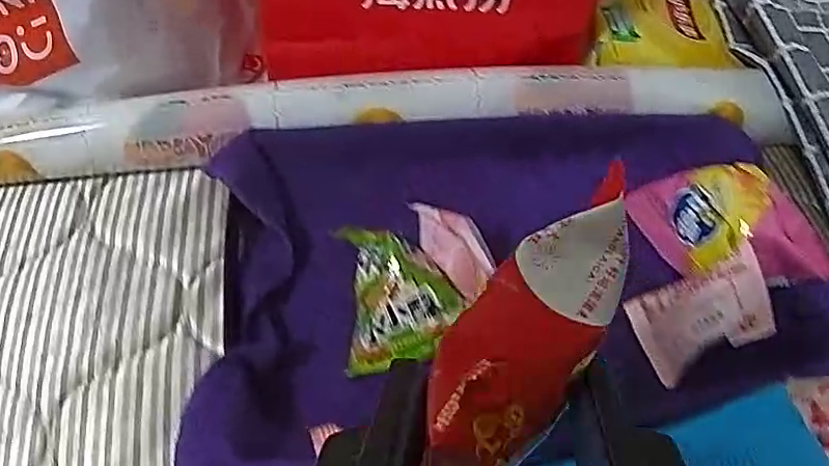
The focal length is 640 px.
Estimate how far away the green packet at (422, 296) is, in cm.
31.1
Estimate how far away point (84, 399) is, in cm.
26.7
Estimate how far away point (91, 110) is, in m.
0.33
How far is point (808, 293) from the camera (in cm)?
34.2
